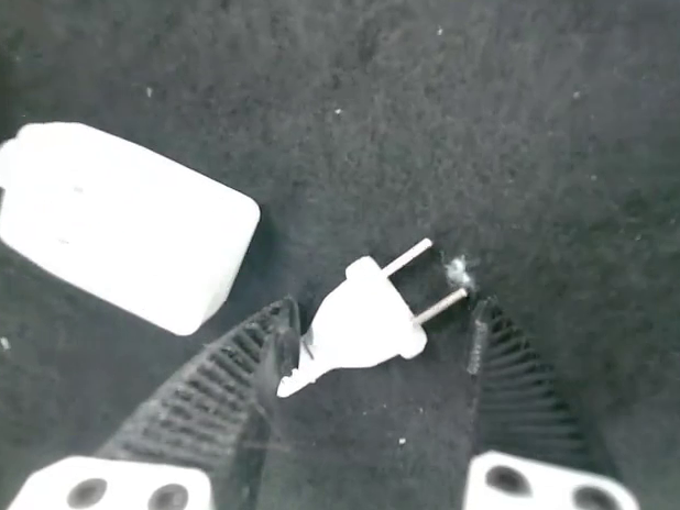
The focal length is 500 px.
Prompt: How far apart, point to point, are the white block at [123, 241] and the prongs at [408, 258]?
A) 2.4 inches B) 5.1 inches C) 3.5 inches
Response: A) 2.4 inches

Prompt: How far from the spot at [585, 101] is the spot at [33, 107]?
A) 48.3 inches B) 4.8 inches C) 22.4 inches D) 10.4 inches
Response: B) 4.8 inches

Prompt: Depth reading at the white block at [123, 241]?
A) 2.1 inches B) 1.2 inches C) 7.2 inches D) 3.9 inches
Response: D) 3.9 inches

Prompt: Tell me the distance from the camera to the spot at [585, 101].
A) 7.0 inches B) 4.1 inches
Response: B) 4.1 inches

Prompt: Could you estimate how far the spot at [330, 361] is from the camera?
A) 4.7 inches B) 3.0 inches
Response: A) 4.7 inches

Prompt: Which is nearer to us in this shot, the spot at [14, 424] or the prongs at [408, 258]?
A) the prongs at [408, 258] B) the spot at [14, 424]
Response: A) the prongs at [408, 258]

